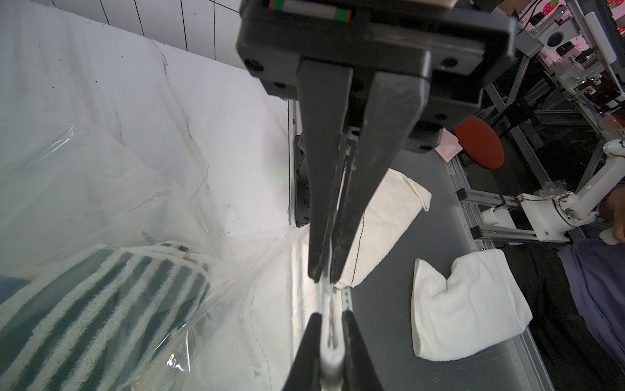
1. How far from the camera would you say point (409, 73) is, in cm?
approximately 7.4cm
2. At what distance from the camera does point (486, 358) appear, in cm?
approximately 44.6cm
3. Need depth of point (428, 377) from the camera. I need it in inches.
approximately 14.9in
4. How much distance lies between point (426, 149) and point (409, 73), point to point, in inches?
approximately 2.5in
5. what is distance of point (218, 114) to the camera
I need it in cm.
approximately 42.8cm
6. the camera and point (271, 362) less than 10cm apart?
no
